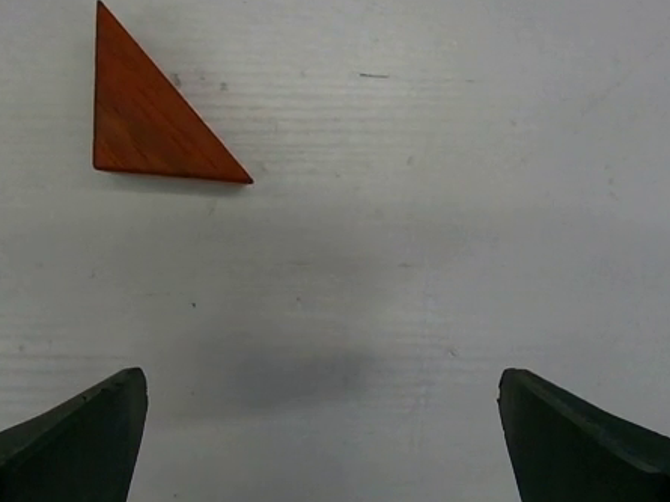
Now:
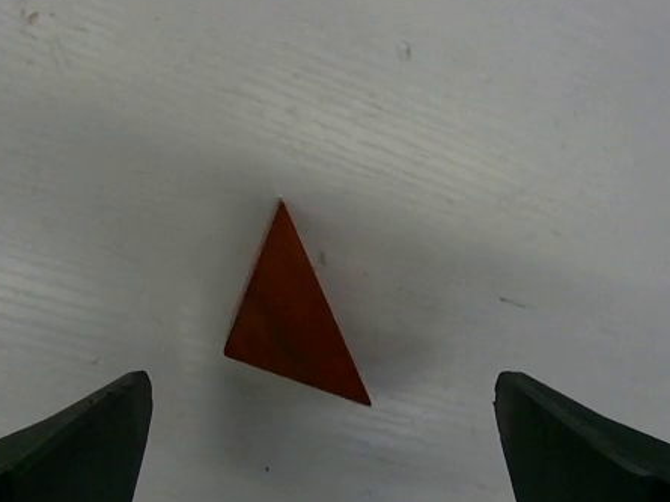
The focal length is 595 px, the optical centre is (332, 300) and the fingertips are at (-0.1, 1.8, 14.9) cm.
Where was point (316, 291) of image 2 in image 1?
[165, 85]
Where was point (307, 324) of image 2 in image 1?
[166, 117]
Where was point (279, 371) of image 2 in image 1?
[152, 171]
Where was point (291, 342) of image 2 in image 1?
[156, 138]
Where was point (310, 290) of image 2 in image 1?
[159, 84]
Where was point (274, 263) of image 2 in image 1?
[113, 64]
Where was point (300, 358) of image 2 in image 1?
[171, 153]
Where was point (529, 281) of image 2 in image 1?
[381, 49]
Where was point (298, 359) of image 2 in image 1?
[170, 154]
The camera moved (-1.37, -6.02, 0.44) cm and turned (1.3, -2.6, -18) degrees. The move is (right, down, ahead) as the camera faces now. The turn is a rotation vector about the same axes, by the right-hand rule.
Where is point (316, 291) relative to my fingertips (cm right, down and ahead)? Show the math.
Same point in image 1: (165, 85)
Lens distortion: small
Corrected for the turn = (165, 85) rotated by (-1.3, 2.6, 18) degrees = (265, 66)
Disparity in y = 66 - 291 = -225 px
Pixels from centre = 66 - 300 = -234 px
Depth = (focal length * move down - pixels from centre * move ahead) / disparity = (595 * (-6.02) - (-234) * 0.44) / (-225) = (-3581.9 - (-102.96)) / (-225) = -3478.94 / (-225) = 15.5 cm
Right of the camera = (x - centre x) * depth / focal length = (316 - 332) * 15.5 / 595 = -0.4 cm
Down from the camera = (y - centre y) * depth / focal length = (291 - 300) * 15.5 / 595 = -0.2 cm
Offset = (right, down, depth) - fingertips = (-0.4, -0.2, 15.5) - (-0.1, 1.8, 14.9) = (-0.3, -2.0, 0.6) cm
Between the fingers? no
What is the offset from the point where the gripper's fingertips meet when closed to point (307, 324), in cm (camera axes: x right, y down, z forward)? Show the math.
Same point in image 1: (166, 117)
Lens distortion: small
Corrected for the turn = (166, 117) rotated by (-1.3, 2.6, 18) degrees = (257, 96)
Disparity in y = 96 - 324 = -228 px
Pixels from centre = 96 - 300 = -204 px
Depth = (focal length * move down - pixels from centre * move ahead) / disparity = (595 * (-6.02) - (-204) * 0.44) / (-228) = (-3581.9 - (-89.76)) / (-228) = -3492.14 / (-228) = 15.3 cm
Right of the camera = (x - centre x) * depth / focal length = (307 - 332) * 15.3 / 595 = -0.6 cm
Down from the camera = (y - centre y) * depth / focal length = (324 - 300) * 15.3 / 595 = 0.6 cm
Offset = (right, down, depth) - fingertips = (-0.6, 0.6, 15.3) - (-0.1, 1.8, 14.9) = (-0.5, -1.2, 0.4) cm
Between the fingers? maybe
